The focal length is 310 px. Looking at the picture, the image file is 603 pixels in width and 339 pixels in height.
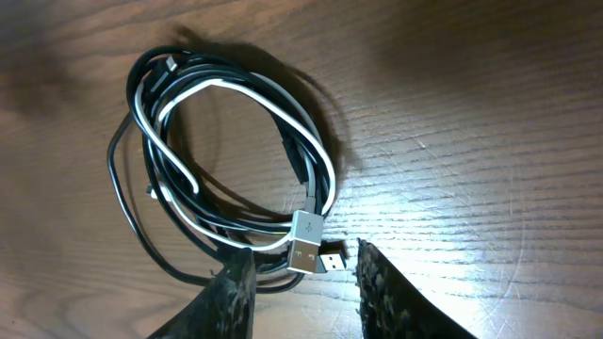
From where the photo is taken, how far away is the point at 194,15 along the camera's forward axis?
175 millimetres

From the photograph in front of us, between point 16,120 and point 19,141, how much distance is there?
0.021 m

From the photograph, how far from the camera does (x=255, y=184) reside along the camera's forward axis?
191mm

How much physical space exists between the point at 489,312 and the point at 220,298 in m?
0.155

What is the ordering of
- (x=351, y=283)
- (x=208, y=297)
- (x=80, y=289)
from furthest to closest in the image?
(x=80, y=289), (x=351, y=283), (x=208, y=297)

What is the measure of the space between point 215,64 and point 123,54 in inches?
3.54

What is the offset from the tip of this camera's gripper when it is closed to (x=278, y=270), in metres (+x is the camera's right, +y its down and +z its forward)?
(-0.012, 0.027, 0.091)

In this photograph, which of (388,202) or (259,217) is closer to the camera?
(388,202)

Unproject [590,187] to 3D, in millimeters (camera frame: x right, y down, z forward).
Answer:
(123, 8, 127)

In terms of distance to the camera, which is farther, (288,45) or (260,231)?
(260,231)

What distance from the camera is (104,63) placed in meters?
0.212

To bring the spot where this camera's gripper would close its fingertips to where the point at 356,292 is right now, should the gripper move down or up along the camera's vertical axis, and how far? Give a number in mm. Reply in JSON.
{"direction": "down", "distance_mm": 41}

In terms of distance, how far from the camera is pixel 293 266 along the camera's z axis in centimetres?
14.8

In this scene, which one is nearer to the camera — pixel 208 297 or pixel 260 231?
pixel 208 297

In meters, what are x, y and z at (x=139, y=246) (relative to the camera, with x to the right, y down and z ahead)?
(-0.132, 0.065, 0.253)

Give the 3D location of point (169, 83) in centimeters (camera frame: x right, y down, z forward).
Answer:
(-6.9, -4.5, 16.2)

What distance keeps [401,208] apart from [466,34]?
86 mm

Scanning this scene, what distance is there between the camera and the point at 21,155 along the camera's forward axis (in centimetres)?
28.4

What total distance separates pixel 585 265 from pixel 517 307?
0.036 metres

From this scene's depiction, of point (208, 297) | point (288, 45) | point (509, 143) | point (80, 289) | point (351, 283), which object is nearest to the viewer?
point (208, 297)

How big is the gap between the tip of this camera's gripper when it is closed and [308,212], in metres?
0.059

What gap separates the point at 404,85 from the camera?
14.3cm

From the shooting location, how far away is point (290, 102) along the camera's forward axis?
0.522 feet

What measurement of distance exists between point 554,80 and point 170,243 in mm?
253

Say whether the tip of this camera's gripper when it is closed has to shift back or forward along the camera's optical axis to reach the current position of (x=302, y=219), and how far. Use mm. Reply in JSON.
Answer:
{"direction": "forward", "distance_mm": 55}

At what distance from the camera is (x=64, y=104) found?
240mm

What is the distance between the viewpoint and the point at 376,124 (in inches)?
6.05
